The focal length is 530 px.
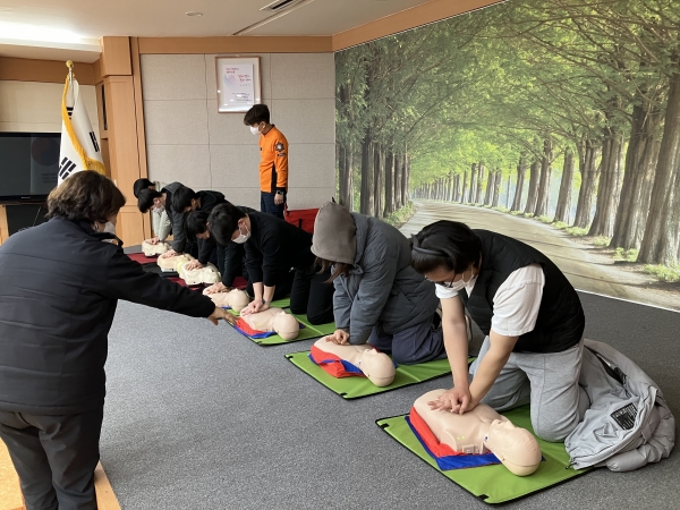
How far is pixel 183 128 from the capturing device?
22.8ft

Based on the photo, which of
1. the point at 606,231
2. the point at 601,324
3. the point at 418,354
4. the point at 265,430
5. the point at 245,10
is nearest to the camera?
the point at 265,430

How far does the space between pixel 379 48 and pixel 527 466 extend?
5.51 m

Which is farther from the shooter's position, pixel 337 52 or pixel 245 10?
pixel 337 52

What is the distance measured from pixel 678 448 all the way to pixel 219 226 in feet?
8.22

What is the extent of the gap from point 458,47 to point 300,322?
3443 mm

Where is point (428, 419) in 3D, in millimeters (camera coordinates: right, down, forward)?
(364, 674, 2146)

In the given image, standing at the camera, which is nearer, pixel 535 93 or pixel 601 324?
pixel 601 324

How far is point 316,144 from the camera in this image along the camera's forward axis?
7.17m

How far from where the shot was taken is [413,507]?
1.78 metres

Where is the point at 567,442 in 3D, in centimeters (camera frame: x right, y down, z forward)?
(88, 73, 204)

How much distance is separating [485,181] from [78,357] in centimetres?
456

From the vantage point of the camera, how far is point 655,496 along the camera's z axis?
5.88 feet

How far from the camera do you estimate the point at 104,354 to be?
5.58ft

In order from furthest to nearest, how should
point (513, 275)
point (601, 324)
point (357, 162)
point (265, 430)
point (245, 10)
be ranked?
1. point (357, 162)
2. point (245, 10)
3. point (601, 324)
4. point (265, 430)
5. point (513, 275)

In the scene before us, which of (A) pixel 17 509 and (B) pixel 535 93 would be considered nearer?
(A) pixel 17 509

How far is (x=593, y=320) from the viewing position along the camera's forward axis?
145 inches

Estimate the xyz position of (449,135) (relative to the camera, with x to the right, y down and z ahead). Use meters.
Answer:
(1.19, -1.30, 5.70)

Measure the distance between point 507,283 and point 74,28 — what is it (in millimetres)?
6345

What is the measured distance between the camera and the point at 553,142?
4.59 m

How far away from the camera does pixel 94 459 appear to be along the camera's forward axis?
1.72 metres

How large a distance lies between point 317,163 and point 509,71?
306cm

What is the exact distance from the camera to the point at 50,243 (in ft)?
5.18
